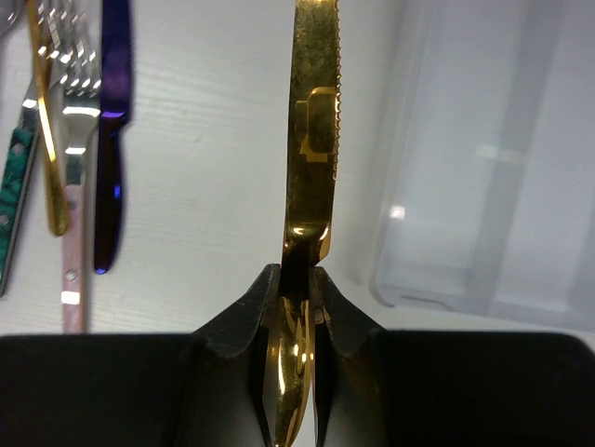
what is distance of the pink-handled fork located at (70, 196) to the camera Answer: 23.1cm.
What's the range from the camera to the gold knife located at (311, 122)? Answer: 11.4cm.
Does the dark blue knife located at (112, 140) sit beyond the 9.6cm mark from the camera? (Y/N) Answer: Y.
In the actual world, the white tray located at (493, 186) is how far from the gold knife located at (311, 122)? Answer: 18.7cm.
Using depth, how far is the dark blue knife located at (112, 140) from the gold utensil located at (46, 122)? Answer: 3.9cm.
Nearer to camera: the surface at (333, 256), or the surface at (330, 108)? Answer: The surface at (330, 108).
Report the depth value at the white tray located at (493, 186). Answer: 24.8cm.
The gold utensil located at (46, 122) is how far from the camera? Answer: 22.5cm.
